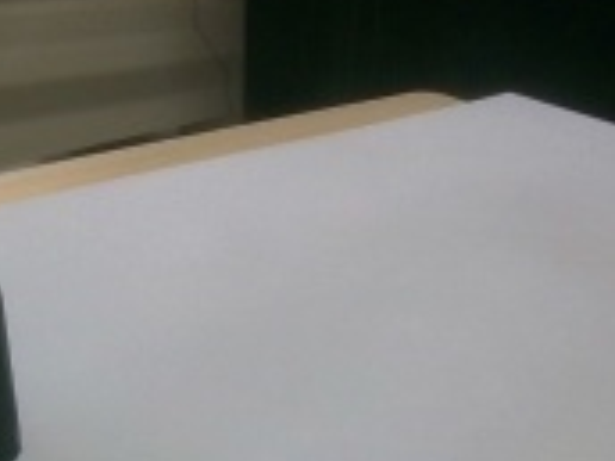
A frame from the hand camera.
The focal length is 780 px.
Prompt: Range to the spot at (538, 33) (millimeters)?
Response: Approximately 1420 millimeters.

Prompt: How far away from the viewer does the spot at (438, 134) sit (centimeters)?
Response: Approximately 61.6 centimeters.

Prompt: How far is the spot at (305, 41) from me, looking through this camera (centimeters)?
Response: Approximately 163.6 centimeters.

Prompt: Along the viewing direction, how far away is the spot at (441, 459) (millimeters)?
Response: Approximately 284 millimeters.

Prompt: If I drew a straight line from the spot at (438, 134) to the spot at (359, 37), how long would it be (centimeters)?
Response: Approximately 110.0 centimeters.

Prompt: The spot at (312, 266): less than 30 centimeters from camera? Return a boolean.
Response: False

